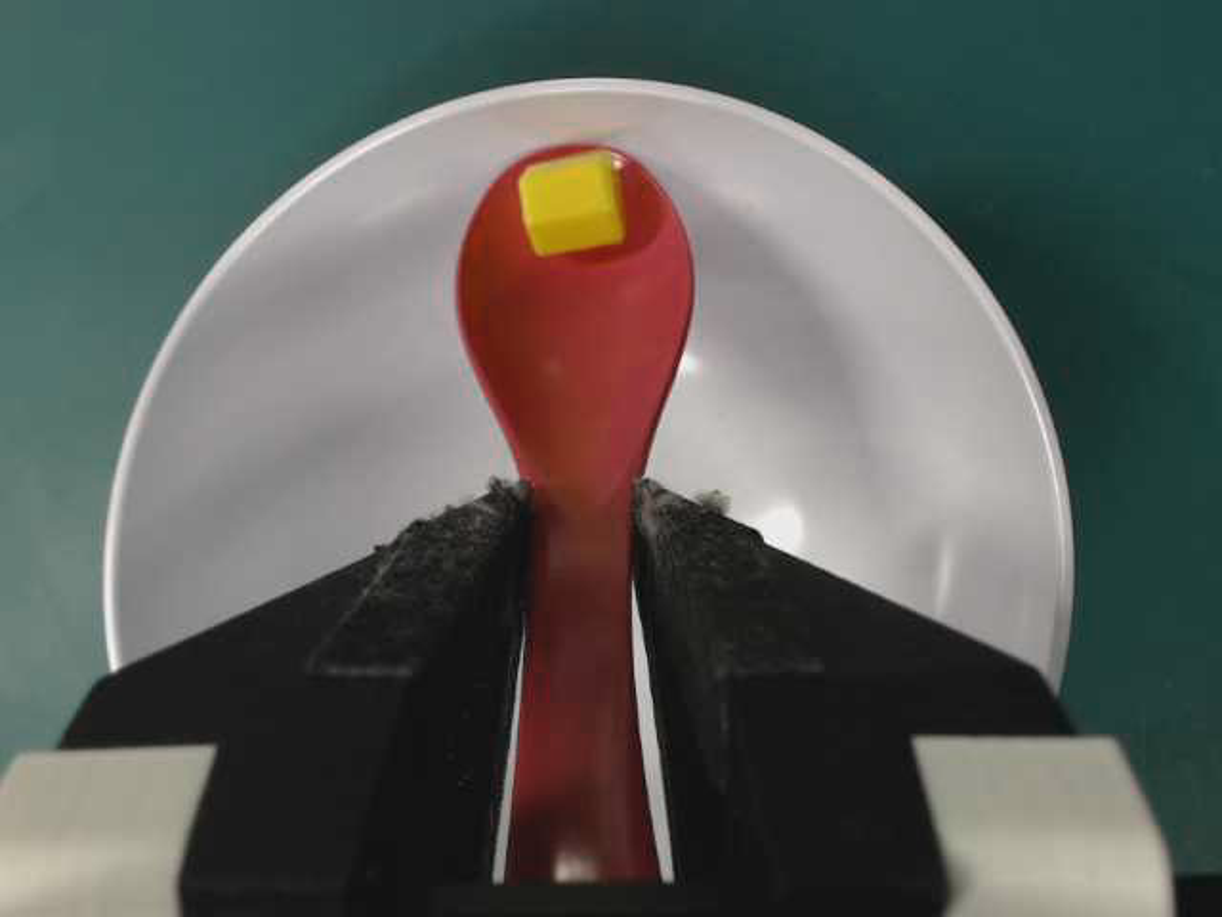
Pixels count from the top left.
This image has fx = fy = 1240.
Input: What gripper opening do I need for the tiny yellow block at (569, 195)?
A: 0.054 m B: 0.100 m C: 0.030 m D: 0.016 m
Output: D
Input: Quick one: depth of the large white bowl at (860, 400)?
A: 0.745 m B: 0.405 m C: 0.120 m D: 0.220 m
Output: D
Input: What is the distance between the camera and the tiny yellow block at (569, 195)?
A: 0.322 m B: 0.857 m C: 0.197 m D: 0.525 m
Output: C
